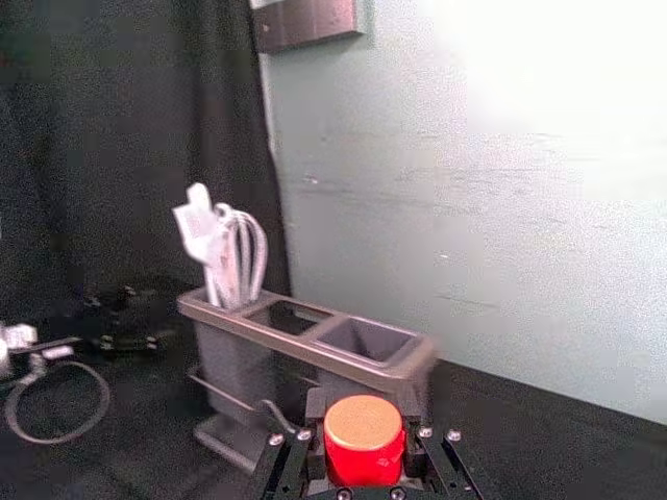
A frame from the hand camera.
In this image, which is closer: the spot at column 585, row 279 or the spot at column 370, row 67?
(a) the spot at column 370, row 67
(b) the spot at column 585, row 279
b
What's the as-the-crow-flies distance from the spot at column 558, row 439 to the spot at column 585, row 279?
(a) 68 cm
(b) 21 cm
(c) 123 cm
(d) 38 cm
d
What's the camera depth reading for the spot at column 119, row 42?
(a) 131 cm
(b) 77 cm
b
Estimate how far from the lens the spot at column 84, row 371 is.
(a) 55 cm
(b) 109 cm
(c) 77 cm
a
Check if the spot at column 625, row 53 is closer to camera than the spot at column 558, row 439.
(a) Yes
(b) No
b
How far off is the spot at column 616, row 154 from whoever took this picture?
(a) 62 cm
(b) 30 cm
a
